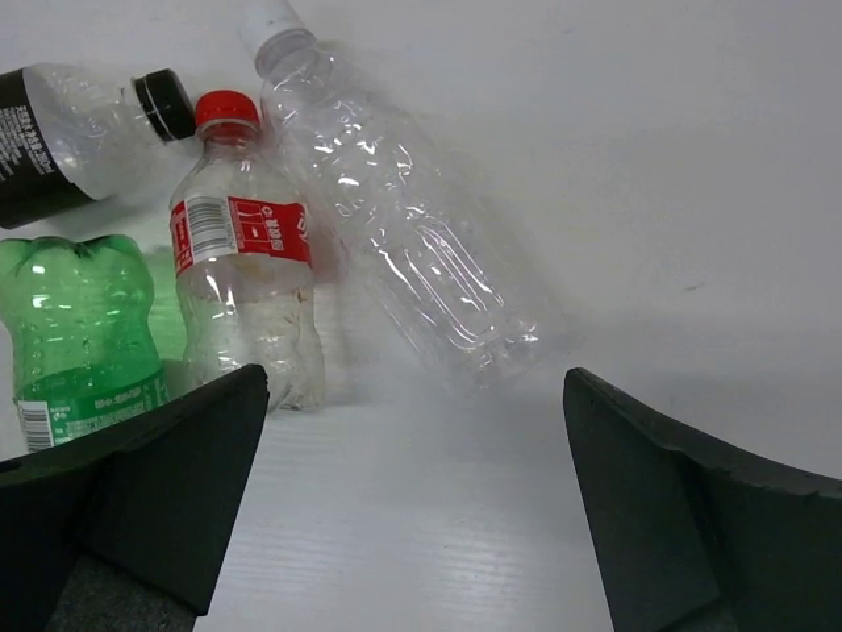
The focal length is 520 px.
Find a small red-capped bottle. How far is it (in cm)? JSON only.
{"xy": [244, 277], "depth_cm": 21.7}
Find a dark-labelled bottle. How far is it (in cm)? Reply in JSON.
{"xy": [66, 132], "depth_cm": 22.6}
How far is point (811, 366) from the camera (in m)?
0.272
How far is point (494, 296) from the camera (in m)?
0.272
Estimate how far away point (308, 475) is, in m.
0.268
